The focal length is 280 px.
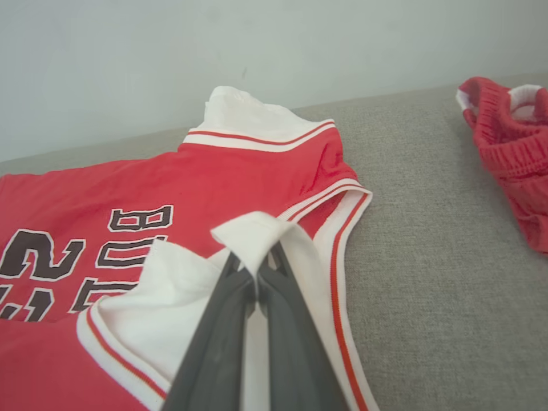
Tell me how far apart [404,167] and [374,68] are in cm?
27.4

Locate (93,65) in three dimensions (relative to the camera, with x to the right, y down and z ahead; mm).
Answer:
(-293, -228, 455)

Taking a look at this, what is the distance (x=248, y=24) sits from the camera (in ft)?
1.307

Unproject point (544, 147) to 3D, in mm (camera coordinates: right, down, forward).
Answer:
(128, -27, 132)

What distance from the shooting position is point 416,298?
14.1 centimetres

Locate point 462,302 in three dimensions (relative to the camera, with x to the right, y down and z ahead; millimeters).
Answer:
(93, 48, 135)

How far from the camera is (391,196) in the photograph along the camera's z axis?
19.1 centimetres

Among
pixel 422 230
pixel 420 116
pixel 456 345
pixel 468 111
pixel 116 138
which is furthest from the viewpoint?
pixel 116 138

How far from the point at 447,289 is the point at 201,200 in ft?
0.584

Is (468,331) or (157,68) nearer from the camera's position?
(468,331)

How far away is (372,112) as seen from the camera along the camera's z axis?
0.285 m

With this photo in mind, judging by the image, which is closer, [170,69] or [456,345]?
[456,345]

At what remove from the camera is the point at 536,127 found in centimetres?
14.1

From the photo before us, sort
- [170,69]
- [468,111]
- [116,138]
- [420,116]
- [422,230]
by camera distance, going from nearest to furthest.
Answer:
[422,230] → [468,111] → [420,116] → [170,69] → [116,138]

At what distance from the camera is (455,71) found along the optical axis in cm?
40.7

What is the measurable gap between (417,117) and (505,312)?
0.184m

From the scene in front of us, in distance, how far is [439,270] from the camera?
149 mm

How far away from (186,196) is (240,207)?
0.054 m

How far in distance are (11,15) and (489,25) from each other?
0.679 metres

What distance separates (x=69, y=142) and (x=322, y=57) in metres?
0.515

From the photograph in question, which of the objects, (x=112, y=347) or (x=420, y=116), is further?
(x=420, y=116)

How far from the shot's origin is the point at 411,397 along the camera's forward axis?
4.52 inches

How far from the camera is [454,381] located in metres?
0.115
